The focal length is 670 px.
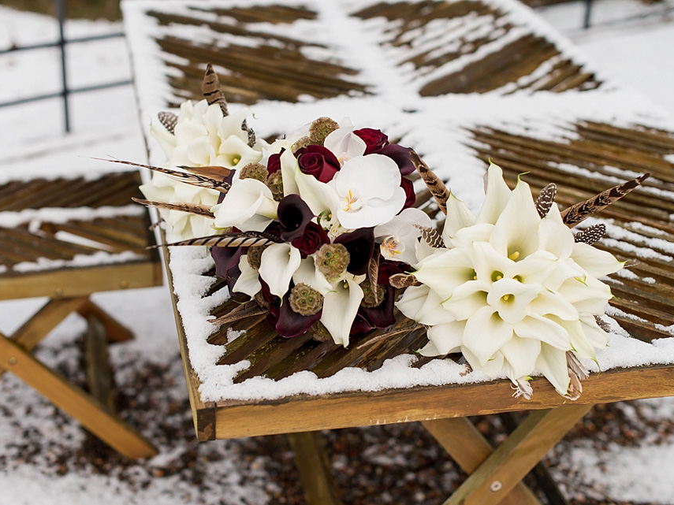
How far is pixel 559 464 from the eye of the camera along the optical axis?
2202 millimetres

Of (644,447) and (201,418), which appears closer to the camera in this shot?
(201,418)

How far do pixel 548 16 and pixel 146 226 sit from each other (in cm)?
513

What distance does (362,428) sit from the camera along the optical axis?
2385 mm

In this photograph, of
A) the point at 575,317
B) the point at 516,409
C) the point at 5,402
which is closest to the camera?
the point at 575,317

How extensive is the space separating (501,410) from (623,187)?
0.39m

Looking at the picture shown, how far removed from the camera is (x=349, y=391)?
1016 mm

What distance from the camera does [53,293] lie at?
1.90 metres

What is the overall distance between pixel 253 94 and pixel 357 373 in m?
1.21

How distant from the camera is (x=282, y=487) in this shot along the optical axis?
2.12 metres

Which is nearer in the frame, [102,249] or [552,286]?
[552,286]

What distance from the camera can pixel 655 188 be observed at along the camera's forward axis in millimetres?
1628

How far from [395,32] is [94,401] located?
1.68m

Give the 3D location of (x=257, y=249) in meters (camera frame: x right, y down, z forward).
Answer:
(-0.12, 0.00, 1.02)

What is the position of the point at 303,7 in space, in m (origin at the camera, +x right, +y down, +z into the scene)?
(-0.14, -1.02, 2.80)

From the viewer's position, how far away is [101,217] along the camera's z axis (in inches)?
84.5

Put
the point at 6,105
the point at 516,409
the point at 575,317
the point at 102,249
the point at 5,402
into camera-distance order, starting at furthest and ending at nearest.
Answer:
the point at 6,105, the point at 5,402, the point at 102,249, the point at 516,409, the point at 575,317

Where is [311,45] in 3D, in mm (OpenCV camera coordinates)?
(-91, -746, 2423)

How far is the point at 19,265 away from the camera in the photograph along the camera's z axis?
1.88 meters

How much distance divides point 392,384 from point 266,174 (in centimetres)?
38

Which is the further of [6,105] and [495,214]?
[6,105]

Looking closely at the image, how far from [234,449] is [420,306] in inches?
56.4

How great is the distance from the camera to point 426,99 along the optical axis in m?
1.99
